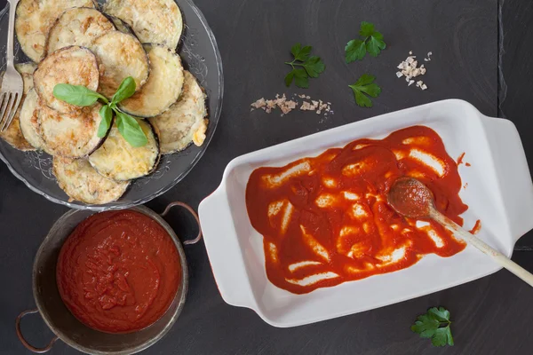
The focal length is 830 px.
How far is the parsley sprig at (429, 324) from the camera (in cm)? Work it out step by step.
Edge pixels: (410, 328), (450, 328)
Physical size ~ 4.9 cm
Size in the image = 450 - 410 = 40 px
Depth = focal length * physical size / size in the image = 830 * 4.9 / 40 = 101.7 cm
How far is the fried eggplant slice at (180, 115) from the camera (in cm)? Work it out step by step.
Edge pixels: (184, 71), (184, 149)
Physical size ~ 9.0 cm
Size in the image = 149 - 71 = 78 px
Depth = focal length * physical size / size in the image = 830 * 9.0 / 78 = 95.8 cm
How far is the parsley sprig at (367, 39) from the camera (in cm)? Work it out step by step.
Edge pixels: (345, 46), (386, 46)
Physical size ~ 4.9 cm
Size in the image = 386 - 345 = 41 px
Depth = focal length * physical size / size in the image = 830 * 4.9 / 41 = 99.2 cm
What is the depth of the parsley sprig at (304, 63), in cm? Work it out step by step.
Edge pixels: (299, 43), (299, 87)
Physical size ~ 5.4 cm
Size in the image = 87 - 43 = 44 px
Depth = focal length * physical size / size in the image = 830 * 5.4 / 44 = 101.9 cm
